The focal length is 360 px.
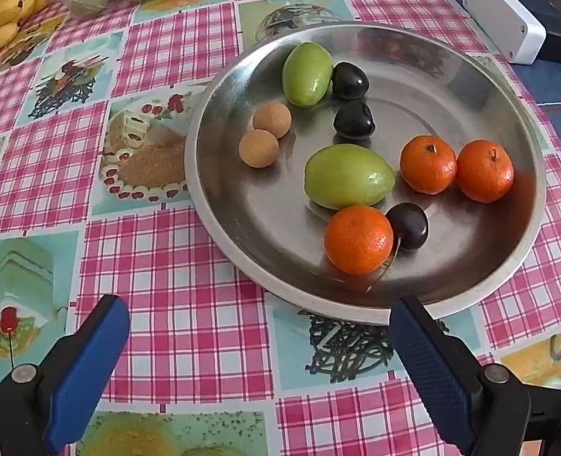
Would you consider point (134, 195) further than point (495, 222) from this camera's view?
Yes

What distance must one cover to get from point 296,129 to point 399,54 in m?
0.11

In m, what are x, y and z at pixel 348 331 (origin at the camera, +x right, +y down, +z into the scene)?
(0.037, 0.056, 0.185)

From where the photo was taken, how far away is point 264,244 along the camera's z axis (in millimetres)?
205

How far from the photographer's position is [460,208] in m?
0.21

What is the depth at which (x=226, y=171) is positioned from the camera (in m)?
0.22

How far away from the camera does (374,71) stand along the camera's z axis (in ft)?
0.87

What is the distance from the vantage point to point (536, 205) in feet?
0.56

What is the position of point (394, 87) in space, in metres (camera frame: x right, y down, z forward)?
(0.091, -0.109, 0.259)

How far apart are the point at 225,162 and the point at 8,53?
0.43m

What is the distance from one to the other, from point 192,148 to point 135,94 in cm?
12.4

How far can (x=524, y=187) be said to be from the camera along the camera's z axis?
18.6 centimetres

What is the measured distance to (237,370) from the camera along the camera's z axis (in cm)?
18.0

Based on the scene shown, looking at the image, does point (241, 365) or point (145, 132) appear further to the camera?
point (145, 132)

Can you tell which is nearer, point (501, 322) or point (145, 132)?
point (501, 322)

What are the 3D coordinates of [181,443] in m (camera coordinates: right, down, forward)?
(-0.050, 0.115, 0.160)

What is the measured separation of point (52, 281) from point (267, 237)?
151 mm

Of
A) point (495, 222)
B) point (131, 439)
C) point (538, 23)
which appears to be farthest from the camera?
point (538, 23)

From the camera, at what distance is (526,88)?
25.5 centimetres

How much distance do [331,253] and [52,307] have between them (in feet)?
0.59

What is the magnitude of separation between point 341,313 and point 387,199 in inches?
3.54

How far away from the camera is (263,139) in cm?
22.2

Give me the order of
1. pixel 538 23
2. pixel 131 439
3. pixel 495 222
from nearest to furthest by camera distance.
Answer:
pixel 131 439 < pixel 495 222 < pixel 538 23
